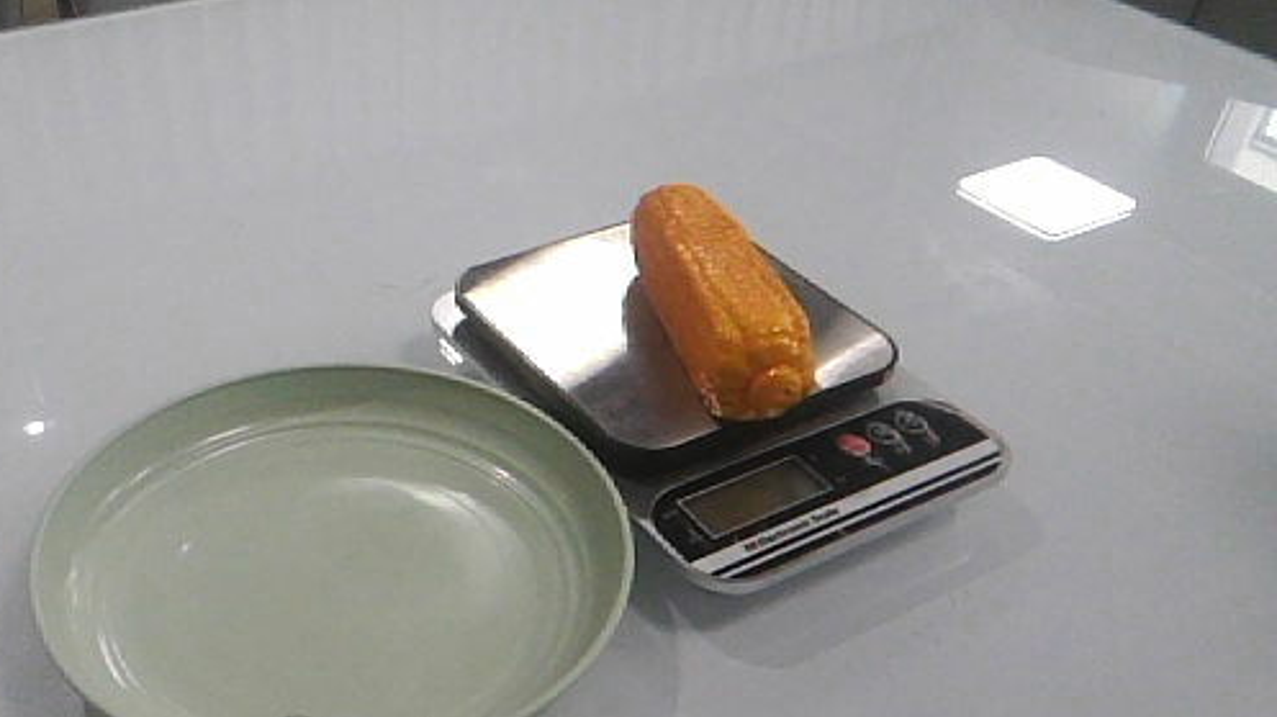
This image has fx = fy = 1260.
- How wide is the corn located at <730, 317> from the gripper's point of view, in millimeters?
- 44 mm
